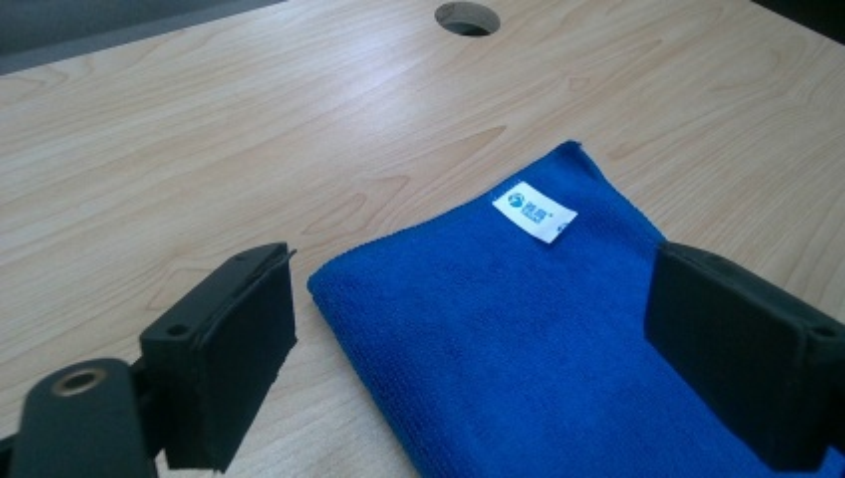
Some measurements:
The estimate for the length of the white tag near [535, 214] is 32 millimetres.
